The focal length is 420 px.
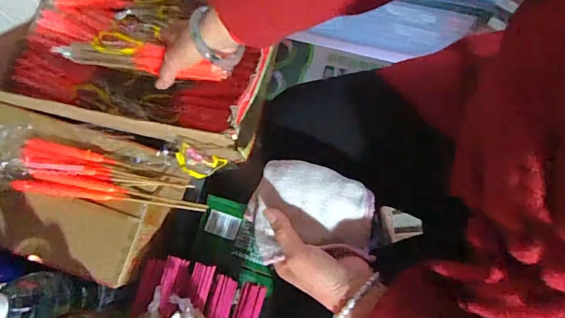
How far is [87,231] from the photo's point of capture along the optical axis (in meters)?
0.535

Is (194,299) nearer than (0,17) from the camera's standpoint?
Yes

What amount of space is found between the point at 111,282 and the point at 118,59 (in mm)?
287

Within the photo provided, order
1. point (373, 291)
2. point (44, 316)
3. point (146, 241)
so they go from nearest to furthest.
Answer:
point (373, 291), point (44, 316), point (146, 241)

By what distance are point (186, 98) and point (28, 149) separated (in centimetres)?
22.5

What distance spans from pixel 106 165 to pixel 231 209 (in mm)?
195

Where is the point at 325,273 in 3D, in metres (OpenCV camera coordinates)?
(0.039, 0.104, 0.382)

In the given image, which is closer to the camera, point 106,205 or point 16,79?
point 106,205

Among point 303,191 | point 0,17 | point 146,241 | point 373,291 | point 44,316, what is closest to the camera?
point 373,291

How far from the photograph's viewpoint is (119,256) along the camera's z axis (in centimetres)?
52.4

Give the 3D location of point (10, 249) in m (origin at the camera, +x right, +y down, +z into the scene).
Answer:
(-0.342, 0.114, 0.528)

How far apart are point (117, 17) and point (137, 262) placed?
40.2 cm

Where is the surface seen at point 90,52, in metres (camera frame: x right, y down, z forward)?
(-0.261, -0.144, 0.569)

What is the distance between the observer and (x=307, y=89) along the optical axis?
515 millimetres

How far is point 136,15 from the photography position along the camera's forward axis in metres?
0.686

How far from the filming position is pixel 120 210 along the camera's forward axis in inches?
21.05

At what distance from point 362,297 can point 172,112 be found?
0.412 m

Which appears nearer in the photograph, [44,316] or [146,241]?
[44,316]

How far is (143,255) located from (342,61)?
1.418 feet

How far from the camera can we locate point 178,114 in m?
0.645

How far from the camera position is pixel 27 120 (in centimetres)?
54.8

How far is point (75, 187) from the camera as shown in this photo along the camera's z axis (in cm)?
52.8

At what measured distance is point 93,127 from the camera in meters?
0.548
